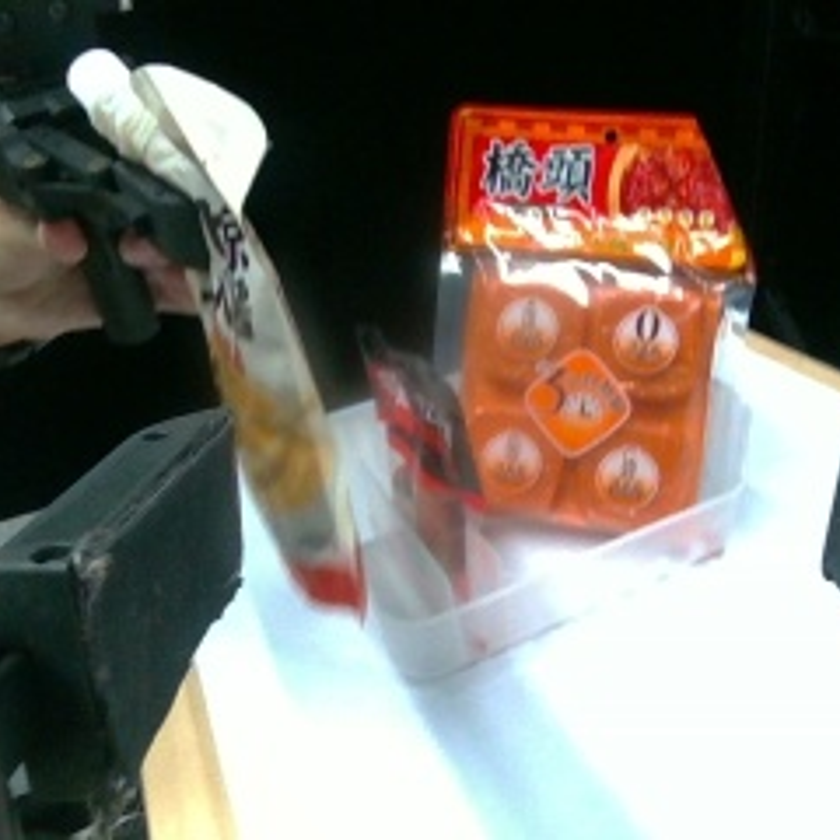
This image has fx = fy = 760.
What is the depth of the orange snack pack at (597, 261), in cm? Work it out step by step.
Actual size ≈ 24.0 cm
Edges: (586, 526), (604, 113)
Size in the image = √((604 - 586)² + (526 - 113)²) = 413 px
Depth = focal length · actual size / size in the image = 760 · 24.0 / 413 = 44.2 cm
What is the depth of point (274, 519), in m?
0.227
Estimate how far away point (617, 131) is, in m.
0.437
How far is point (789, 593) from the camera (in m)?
0.418
